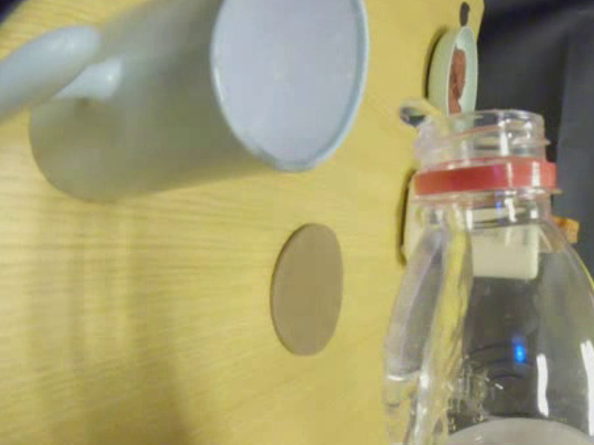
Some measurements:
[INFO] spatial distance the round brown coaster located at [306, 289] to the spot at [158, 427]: 181 millimetres
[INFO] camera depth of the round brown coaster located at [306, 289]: 357 millimetres
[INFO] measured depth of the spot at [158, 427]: 220 millimetres
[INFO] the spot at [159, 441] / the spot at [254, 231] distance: 166 millimetres
